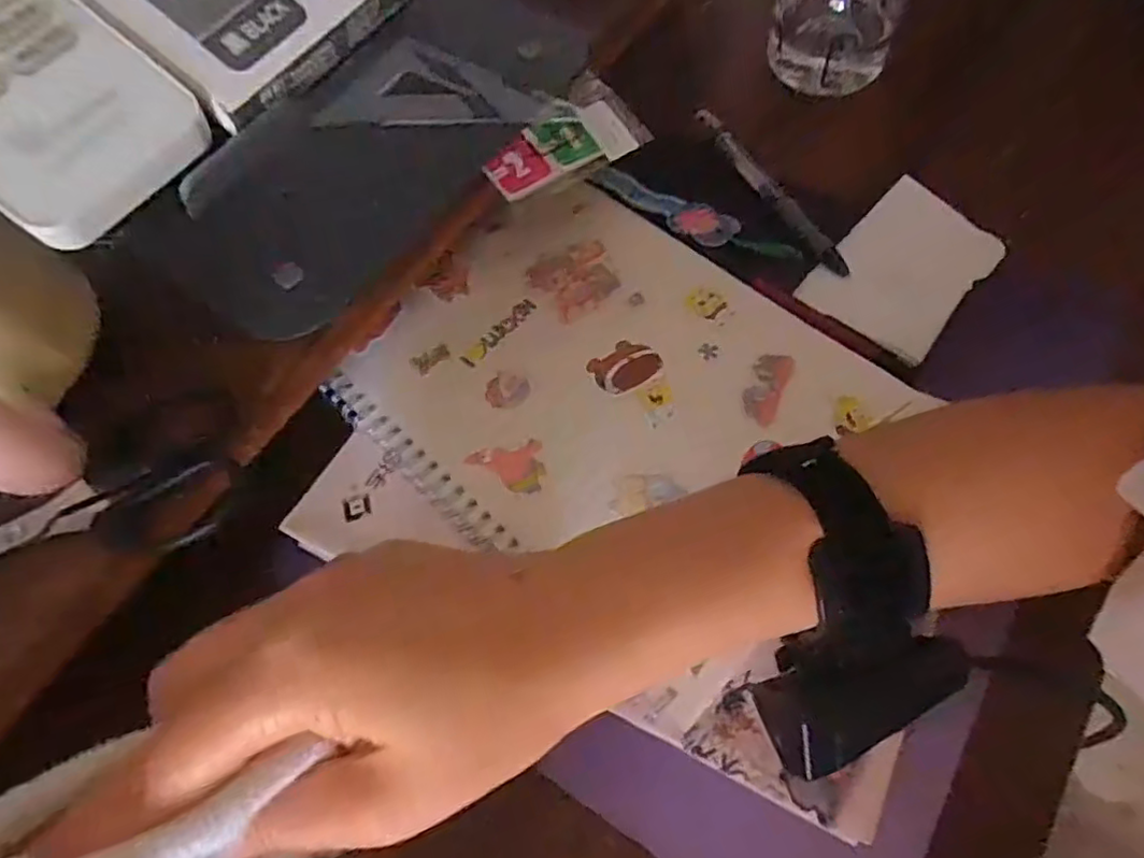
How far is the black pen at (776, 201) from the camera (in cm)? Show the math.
Edge pixels: (698, 109), (847, 276)
Real span across the line of sight ≈ 12.1 cm
Span in pixels = √((847 − 698)² + (276 − 109)²) = 224 px
Focal length ≈ 670 px
Depth = focal length × real span ÷ span in pixels = 670 × 12.1 ÷ 224 = 36.2 cm
